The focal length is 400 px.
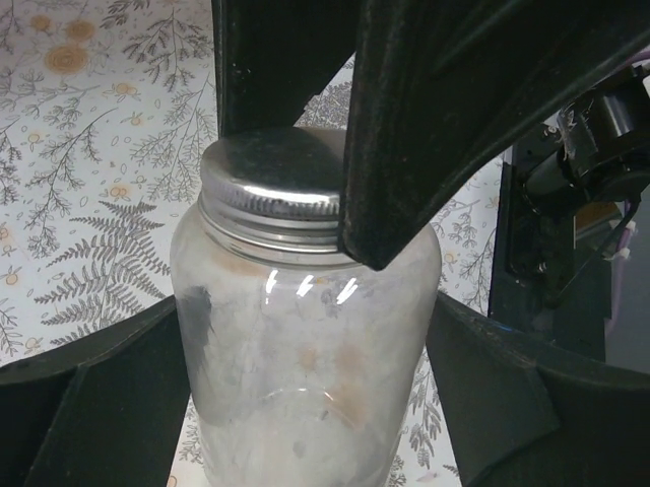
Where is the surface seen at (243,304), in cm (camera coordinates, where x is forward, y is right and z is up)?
(7.9, -1.5, -1.1)

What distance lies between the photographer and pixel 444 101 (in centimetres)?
6.7

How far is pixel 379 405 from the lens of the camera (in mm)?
96

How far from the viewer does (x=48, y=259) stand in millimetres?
325

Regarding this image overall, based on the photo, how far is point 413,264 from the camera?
9.0cm

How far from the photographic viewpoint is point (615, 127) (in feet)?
0.991

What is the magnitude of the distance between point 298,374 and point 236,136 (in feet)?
0.206

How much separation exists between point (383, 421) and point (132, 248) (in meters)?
0.300

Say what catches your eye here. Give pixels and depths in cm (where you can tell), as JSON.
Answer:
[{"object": "wide silver cap", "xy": [273, 187], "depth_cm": 7.6}, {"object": "squat clear bottle", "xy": [305, 344]}]

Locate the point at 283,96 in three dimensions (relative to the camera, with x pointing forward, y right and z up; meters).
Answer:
(0.114, -0.009, 0.043)

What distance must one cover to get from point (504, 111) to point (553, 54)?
0.014 m

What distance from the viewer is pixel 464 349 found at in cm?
10.7

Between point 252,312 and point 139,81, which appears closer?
point 252,312

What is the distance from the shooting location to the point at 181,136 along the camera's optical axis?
38.7 cm

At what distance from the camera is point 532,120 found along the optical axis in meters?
0.074

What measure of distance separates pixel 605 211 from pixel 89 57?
573 mm

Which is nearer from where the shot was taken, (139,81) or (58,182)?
(58,182)

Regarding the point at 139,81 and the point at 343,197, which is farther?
the point at 139,81
